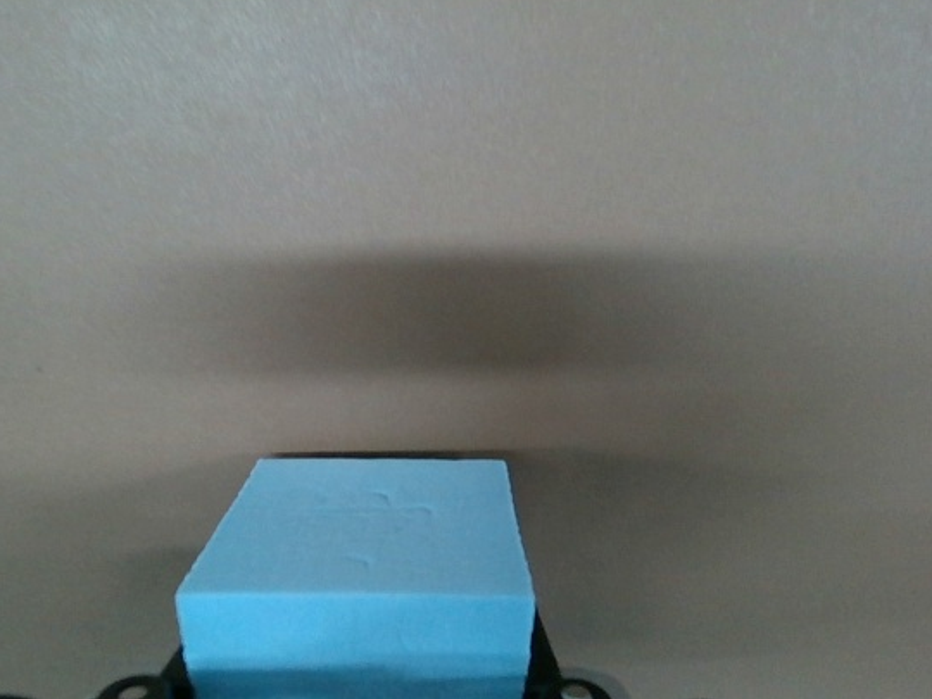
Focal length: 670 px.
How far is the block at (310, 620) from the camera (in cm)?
11.4
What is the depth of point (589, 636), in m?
0.197
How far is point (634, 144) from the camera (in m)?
0.153
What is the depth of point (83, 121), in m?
0.144
